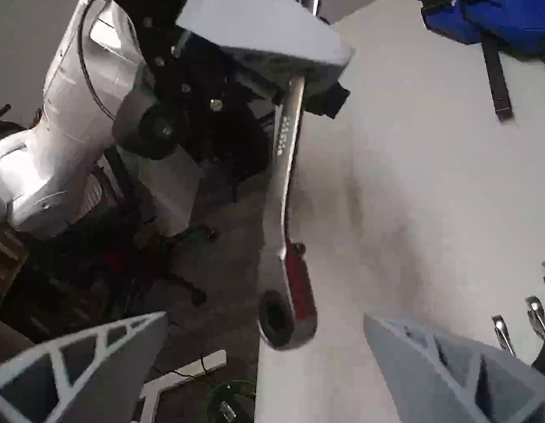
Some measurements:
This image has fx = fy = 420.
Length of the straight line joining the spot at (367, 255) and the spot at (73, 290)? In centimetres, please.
208.0 centimeters
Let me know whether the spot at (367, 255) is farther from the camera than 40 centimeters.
Nope
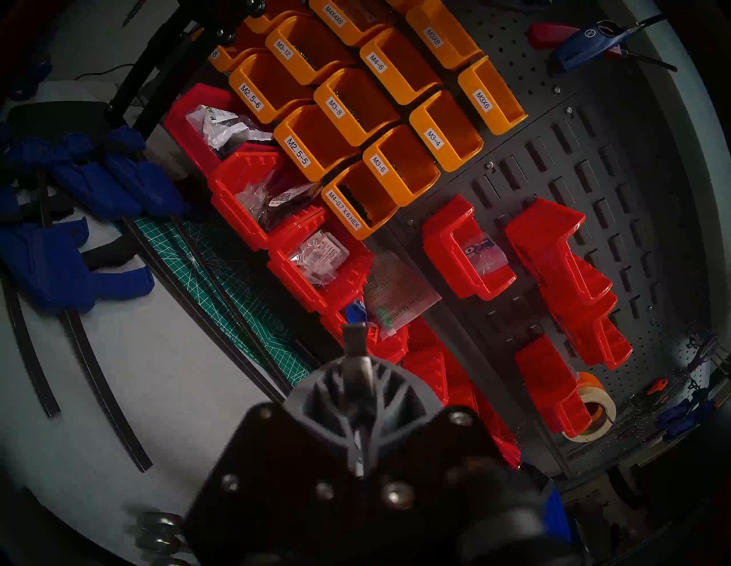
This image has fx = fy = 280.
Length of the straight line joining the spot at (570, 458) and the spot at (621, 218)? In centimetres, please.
60.9 centimeters
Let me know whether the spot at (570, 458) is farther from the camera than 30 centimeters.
Yep
